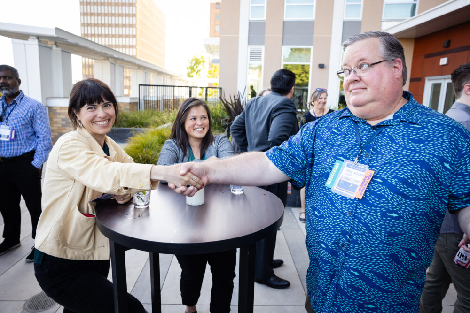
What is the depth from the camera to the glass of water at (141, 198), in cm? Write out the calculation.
Opposite edges: (132, 196), (150, 196)
Real size parallel to the image plane: about 10.2 cm
Size in pixels = 150 - 132 = 18 px
Focal length: about 290 px
Distance from the camera = focal length * real size / size in pixels = 290 * 10.2 / 18 = 164.3 cm
